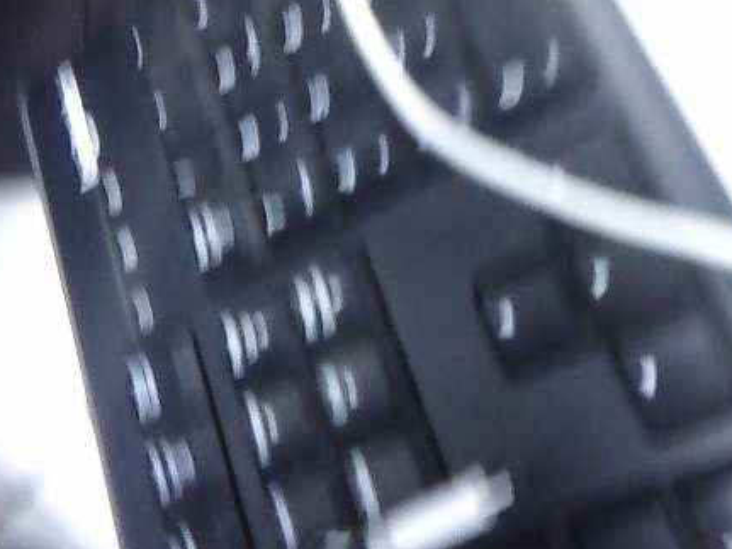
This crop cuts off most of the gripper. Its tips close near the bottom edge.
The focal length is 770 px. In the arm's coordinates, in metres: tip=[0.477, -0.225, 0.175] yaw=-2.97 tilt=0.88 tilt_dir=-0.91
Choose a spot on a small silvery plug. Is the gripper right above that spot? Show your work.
Small silvery plug: at (439, 517)
Going straight down, the gripper lands at: (501, 506)
Error right in the image ≈ -0.012 m
Error up in the image ≈ -0.003 m
Image right, in the arm's axes = (cos(yaw), sin(yaw)) = (cos(-2.97), sin(-2.97)) = (-0.985, -0.171)
Image up, in the arm's axes = (-sin(yaw), cos(yaw)) = (0.171, -0.985)
Move = error right × image right + error up × image up = -0.012 × (-0.985, -0.171) + (-0.003) × (0.171, -0.985) = (0.011, 0.005) m
New position = tip + move = (0.477, -0.225) + (0.011, 0.005) = (0.488, -0.220) m
Distance to move = √(0.011² + 0.005²) = 0.012 m
Lined up (within 0.02 m)? 0.012 < 0.02, so yes
